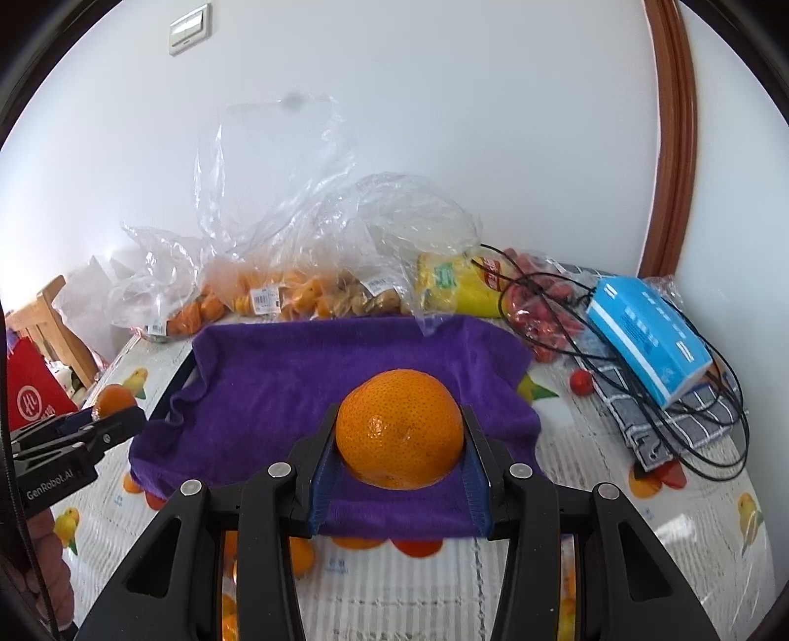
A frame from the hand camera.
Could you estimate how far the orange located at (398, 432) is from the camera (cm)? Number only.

8.9

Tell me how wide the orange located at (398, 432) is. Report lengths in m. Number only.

0.042

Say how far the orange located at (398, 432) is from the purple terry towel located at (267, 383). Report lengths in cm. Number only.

25.7

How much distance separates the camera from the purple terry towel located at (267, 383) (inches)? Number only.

11.9

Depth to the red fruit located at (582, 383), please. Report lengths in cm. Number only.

26.2

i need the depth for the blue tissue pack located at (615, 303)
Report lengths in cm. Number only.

27.6

